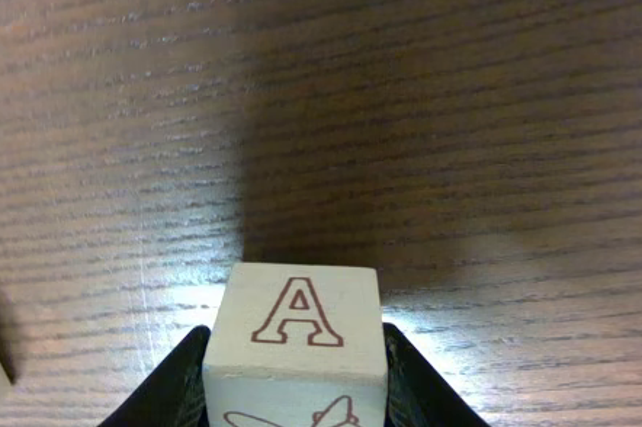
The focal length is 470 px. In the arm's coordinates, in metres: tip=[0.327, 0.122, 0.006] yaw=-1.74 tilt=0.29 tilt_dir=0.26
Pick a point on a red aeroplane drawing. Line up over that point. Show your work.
Red aeroplane drawing: pixel (253, 426)
Where the gripper would land: (285, 365)
Gap right in the image ≈ -0.003 m
Gap up in the image ≈ -0.001 m
Image right, in the arm's axes = (cos(yaw), sin(yaw)) = (cos(-1.74), sin(-1.74)) = (-0.168, -0.986)
Image up, in the arm's axes = (-sin(yaw), cos(yaw)) = (0.986, -0.168)
Move = gap right · image right + gap up · image up = -0.003 · (-0.168, -0.986) + (-0.001) · (0.986, -0.168) = (0.000, 0.003) m
Target = tip + move = (0.327, 0.122) + (0.000, 0.003) = (0.327, 0.125) m
Distance to move = √(0.000² + 0.003²) = 0.003 m
Lined up already (within 0.02 m)? 0.003 < 0.02, so yes
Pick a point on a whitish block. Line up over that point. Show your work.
Whitish block: pixel (295, 362)
Where the gripper would land: (285, 365)
Gap right in the image ≈ 0.004 m
Gap up in the image ≈ 0.011 m
Image right, in the arm's axes = (cos(yaw), sin(yaw)) = (cos(-1.74), sin(-1.74)) = (-0.168, -0.986)
Image up, in the arm's axes = (-sin(yaw), cos(yaw)) = (0.986, -0.168)
Move = gap right · image right + gap up · image up = 0.004 · (-0.168, -0.986) + 0.011 · (0.986, -0.168) = (0.010, -0.006) m
Target = tip + move = (0.327, 0.122) + (0.010, -0.006) = (0.337, 0.116) m
Distance to move = √(0.010² + (-0.006)²) = 0.012 m
Lined up already (within 0.02 m)? 0.012 < 0.02, so yes
